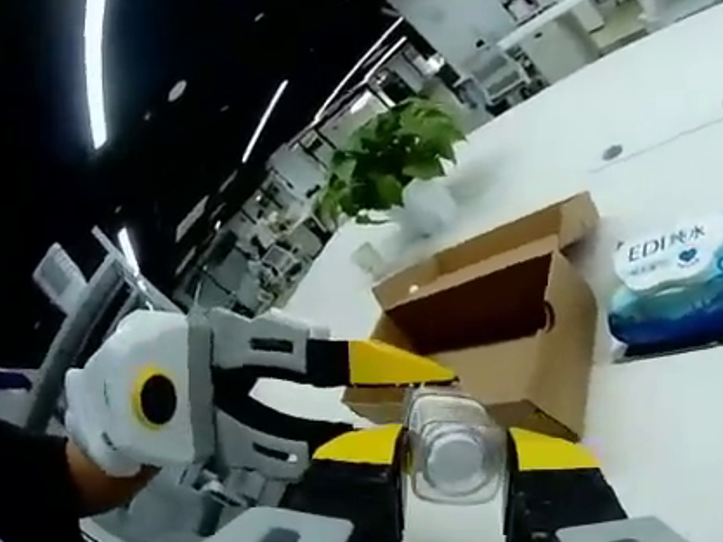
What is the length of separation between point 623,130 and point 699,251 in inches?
16.29

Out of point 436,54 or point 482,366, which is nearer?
point 482,366

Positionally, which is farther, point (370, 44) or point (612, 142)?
point (370, 44)

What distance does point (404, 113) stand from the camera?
0.76 m

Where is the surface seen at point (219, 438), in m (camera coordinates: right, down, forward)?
(-0.083, 0.089, 0.176)

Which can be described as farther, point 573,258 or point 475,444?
point 573,258

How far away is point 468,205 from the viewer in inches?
31.14

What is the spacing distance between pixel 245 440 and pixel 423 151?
0.70m

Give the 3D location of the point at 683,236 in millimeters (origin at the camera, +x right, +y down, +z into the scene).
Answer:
(247, -26, 202)

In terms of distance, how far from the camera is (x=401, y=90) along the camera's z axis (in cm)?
561.6

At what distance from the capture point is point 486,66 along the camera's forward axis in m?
2.87

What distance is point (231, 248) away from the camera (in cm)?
660.0

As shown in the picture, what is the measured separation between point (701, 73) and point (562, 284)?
53.7 centimetres

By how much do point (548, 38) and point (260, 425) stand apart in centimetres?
329.8

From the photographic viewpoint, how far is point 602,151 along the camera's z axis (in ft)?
1.58

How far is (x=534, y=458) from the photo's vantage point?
78 millimetres

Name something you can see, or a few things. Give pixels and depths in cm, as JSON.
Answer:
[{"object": "shoe box", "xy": [489, 319], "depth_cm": 42.0}]

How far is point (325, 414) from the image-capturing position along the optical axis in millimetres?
692
